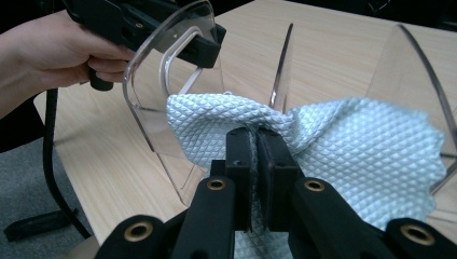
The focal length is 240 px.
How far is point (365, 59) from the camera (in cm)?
37.7
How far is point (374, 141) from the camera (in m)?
0.10
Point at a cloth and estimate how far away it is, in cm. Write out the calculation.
Location: (363, 142)
Edge pixels: (168, 103), (437, 180)
Size in pixels = √((437 − 168)² + (180 − 103)²) = 280 px
Physical size ≈ 11.6 cm
Depth = focal length × physical size / size in pixels = 240 × 11.6 / 280 = 9.9 cm
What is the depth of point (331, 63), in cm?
37.9
